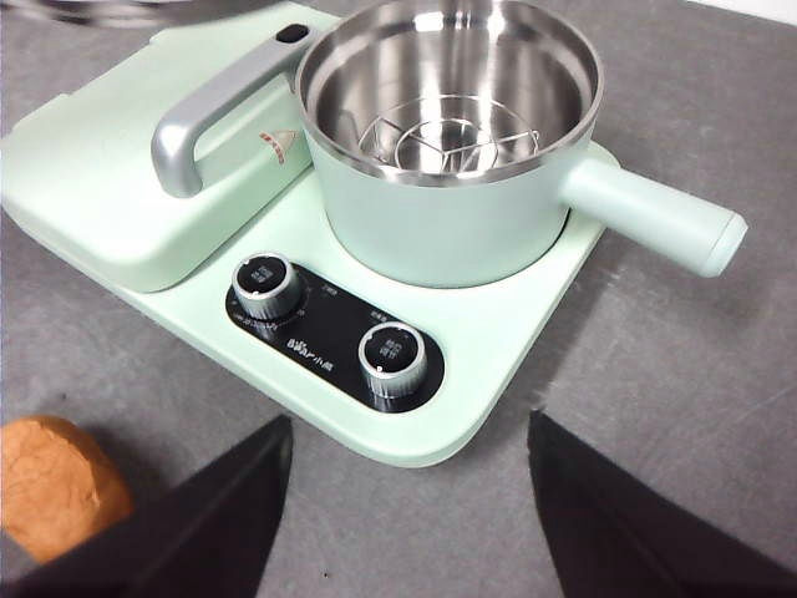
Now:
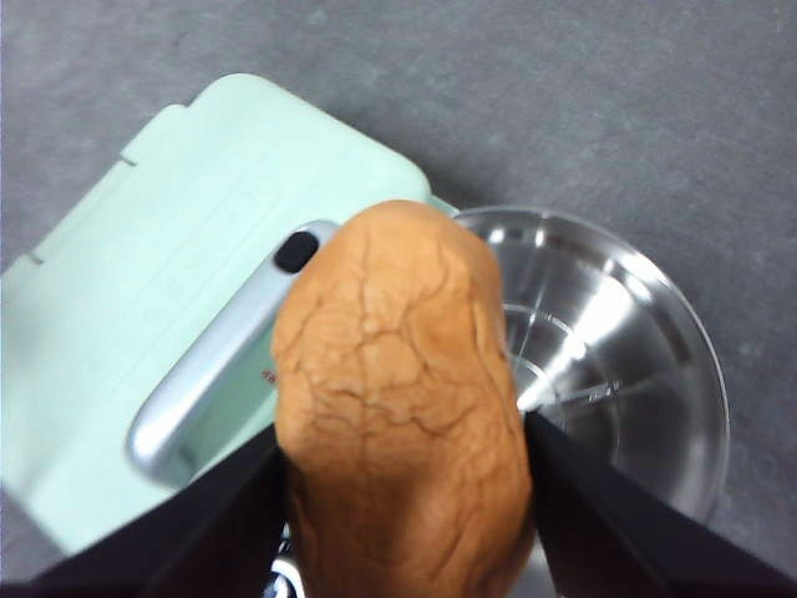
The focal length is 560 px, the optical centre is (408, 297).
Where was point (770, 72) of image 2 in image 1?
[649, 34]
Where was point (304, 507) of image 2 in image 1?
moved
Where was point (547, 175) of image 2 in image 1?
hidden
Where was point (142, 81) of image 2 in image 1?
hidden
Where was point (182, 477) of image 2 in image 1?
[194, 190]
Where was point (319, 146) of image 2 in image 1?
[309, 22]
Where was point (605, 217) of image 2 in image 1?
hidden
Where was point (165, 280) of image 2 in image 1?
[183, 94]
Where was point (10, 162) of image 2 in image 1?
[44, 95]
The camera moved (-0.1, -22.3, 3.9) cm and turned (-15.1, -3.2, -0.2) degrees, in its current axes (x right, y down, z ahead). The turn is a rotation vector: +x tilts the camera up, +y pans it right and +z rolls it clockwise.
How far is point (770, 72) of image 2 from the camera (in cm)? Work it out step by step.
Same point in image 1: (649, 34)
Lens distortion: small
With the camera's turn undone = (649, 34) rotated by (15.1, 3.2, 0.2) degrees = (739, -188)
Parallax in y = -188 - 72 = -260 px
Pixels from centre = -188 - 297 = -485 px
Depth = (focal length * move down - pixels from centre * move ahead) / parallax = (560 * (-22.3) - (-485) * 3.9) / (-260) = (-12488 - (-1891.5)) / (-260) = -10596.5 / (-260) = 40.8 cm
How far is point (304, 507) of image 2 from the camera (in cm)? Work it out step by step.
Same point in image 1: it moved, so can't triangulate
Depth ≈ 10.2 cm
